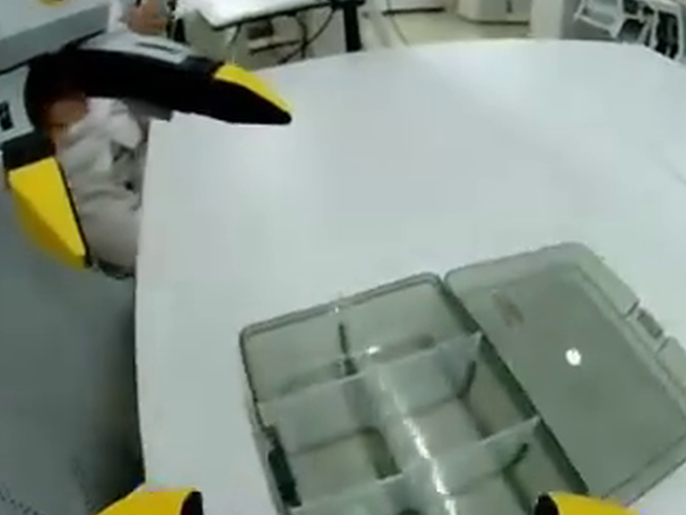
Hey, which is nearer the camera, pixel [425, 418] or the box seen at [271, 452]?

The box seen at [271, 452]

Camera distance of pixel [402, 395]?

Approx. 8.9 inches

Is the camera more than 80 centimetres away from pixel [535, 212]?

No

